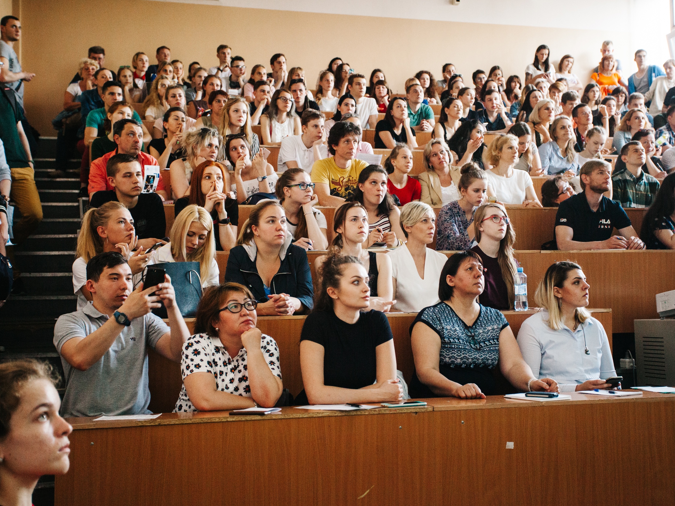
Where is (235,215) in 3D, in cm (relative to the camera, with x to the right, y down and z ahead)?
(-59, -22, 361)

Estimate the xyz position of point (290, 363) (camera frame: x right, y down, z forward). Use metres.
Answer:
(-0.19, 0.44, 2.50)

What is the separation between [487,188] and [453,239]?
3.18 ft

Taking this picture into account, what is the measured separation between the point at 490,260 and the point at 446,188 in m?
1.47

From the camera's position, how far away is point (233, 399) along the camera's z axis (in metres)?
2.02

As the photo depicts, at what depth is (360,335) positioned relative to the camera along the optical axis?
234 cm

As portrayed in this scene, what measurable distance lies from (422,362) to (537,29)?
28.4ft

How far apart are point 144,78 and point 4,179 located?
4.30 metres

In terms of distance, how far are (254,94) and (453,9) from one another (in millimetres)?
4453

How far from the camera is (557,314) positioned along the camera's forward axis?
268cm

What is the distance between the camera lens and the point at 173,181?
409 centimetres

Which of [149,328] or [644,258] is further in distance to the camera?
[644,258]

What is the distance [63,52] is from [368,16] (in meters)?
4.25

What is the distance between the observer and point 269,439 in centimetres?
179

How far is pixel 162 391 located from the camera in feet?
7.88

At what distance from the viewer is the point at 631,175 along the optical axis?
4598 mm

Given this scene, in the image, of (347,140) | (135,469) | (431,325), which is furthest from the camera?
(347,140)

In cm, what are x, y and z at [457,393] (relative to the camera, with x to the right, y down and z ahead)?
(42, 50, 221)

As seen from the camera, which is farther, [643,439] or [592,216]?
[592,216]

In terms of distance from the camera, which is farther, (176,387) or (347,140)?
(347,140)

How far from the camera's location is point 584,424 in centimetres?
202

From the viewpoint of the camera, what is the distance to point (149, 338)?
7.57 ft

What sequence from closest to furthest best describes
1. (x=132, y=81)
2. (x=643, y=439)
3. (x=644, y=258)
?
(x=643, y=439), (x=644, y=258), (x=132, y=81)
